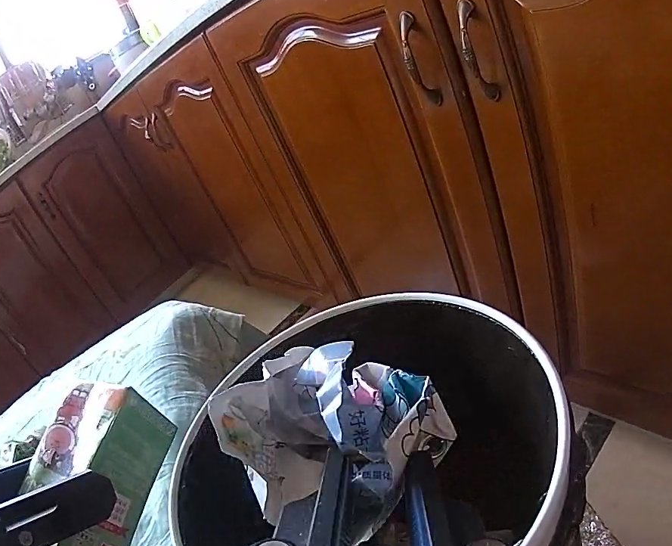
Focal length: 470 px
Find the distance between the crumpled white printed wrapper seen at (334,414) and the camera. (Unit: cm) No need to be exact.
It's about 11 cm away.
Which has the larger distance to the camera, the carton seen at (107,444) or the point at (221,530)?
Looks like the point at (221,530).
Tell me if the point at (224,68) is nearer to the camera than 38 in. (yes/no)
yes
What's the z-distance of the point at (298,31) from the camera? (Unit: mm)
Its depth is about 563 mm.
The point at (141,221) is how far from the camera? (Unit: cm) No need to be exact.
About 156 cm from the camera.
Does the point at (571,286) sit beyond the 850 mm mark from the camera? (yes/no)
no
